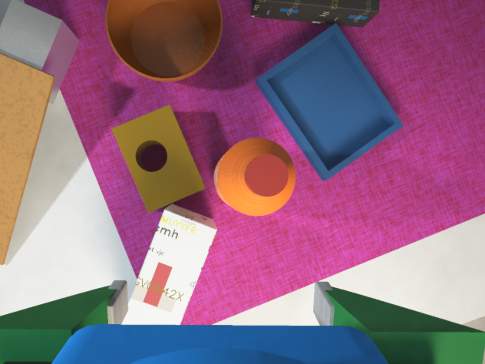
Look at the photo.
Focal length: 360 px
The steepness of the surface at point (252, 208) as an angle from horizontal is 56°.
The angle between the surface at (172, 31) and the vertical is 90°.
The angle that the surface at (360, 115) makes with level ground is 0°.
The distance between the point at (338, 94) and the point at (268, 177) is 20.4 cm.
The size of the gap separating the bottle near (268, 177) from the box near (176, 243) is 2.3 cm.
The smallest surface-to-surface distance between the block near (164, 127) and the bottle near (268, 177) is 1.0 cm.
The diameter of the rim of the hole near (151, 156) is 3.1 cm.
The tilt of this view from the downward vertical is 7°.
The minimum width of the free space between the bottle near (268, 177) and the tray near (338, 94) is 4.0 cm.
